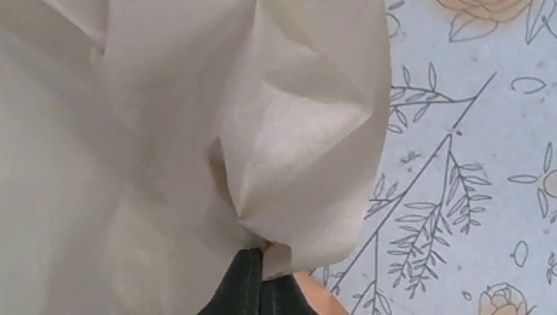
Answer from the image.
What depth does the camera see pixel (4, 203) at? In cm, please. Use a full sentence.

The distance from the camera to pixel (4, 203) is 20 cm.

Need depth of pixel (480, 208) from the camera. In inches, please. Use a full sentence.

The distance from the camera to pixel (480, 208) is 8 in.

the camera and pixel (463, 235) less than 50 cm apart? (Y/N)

Y

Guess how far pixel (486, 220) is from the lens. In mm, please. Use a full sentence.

The distance between the lens and pixel (486, 220) is 200 mm.

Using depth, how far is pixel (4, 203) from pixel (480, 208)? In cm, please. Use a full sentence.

The actual distance between pixel (4, 203) and pixel (480, 208) is close to 16 cm.

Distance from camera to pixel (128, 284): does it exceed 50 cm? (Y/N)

N

